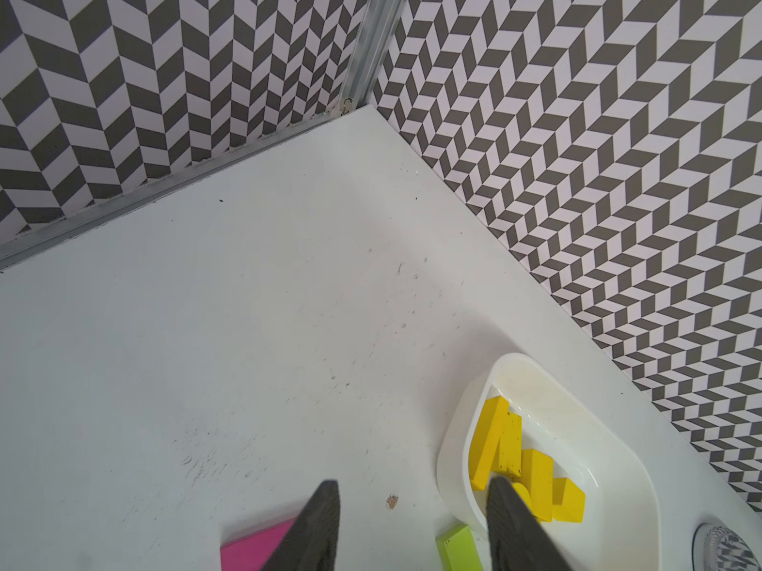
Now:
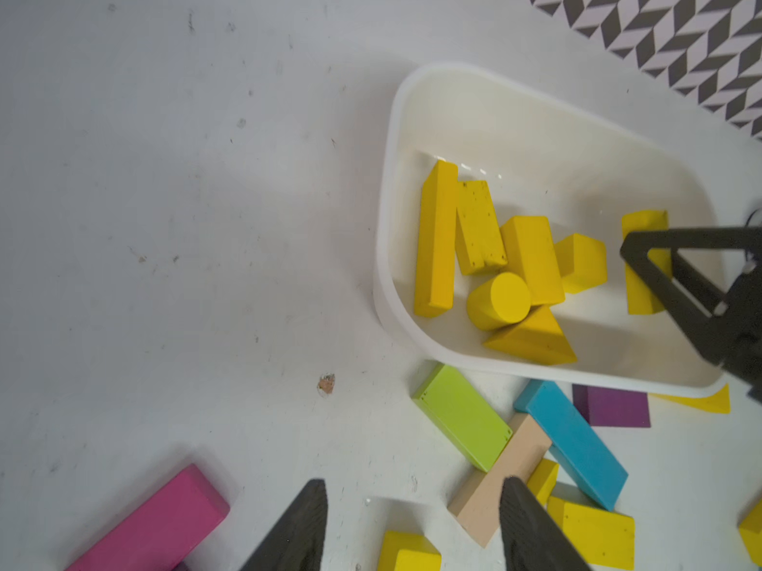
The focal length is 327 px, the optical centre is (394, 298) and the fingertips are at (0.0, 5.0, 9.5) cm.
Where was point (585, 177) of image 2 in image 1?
[584, 447]
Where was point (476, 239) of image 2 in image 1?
[506, 451]
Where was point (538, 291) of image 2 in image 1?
[536, 506]
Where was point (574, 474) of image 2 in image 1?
out of view
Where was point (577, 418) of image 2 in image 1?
out of view
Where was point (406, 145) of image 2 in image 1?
[490, 381]
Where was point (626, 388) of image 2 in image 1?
out of view
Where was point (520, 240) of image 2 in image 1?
[533, 466]
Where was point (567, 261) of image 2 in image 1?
[559, 495]
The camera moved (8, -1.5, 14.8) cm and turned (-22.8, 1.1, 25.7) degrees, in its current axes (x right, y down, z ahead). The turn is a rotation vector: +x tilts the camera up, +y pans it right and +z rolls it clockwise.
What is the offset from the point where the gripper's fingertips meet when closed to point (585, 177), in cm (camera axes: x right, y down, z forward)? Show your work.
Match in image 1: (584, 447)
Lens distortion: small, but non-square pixels can throw off triangulation
Depth ≈ 26.4 cm
Right of the camera ≈ 15.3 cm
Down from the camera ≈ -9.3 cm
Offset = (right, down, depth) − fingertips = (15.3, -9.3, 26.4) − (0.0, 5.0, 9.5) = (15.3, -14.3, 16.9) cm
If I closed now, would that point be between the fingertips? no
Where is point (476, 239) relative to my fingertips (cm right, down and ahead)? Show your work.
Match in image 1: (506, 451)
Lens distortion: small, but non-square pixels can throw off triangulation
Depth ≈ 22.3 cm
Right of the camera ≈ 5.6 cm
Down from the camera ≈ -3.8 cm
Offset = (right, down, depth) − fingertips = (5.6, -3.8, 22.3) − (0.0, 5.0, 9.5) = (5.6, -8.8, 12.8) cm
If I closed now, would that point be between the fingertips? no
